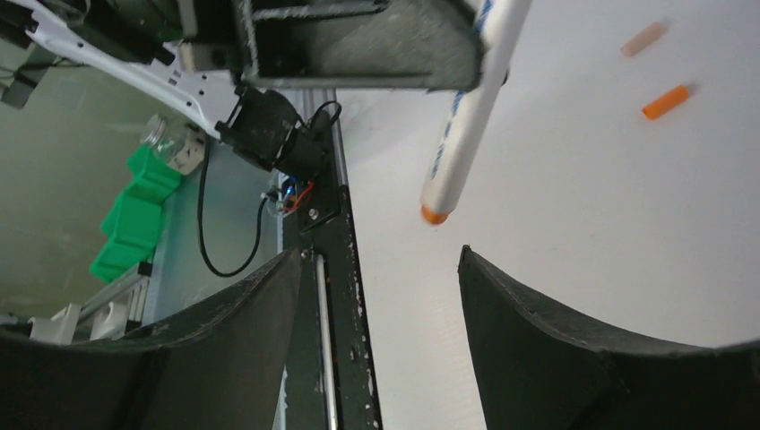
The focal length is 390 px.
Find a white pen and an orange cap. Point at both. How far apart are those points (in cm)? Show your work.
White pen: at (499, 18), depth ~ 9.9 cm
Orange cap: at (434, 217), depth ~ 12.8 cm
Offset across the image ~ 5.3 cm
Depth offset = 12.8 - 9.9 = 2.9 cm
Total distance = sqrt(offset across the image**2 + depth offset**2) = sqrt(5.3**2 + 2.9**2) = 6.0 cm
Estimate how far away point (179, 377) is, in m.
0.06
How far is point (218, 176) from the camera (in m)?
0.75
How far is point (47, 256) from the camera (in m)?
1.69
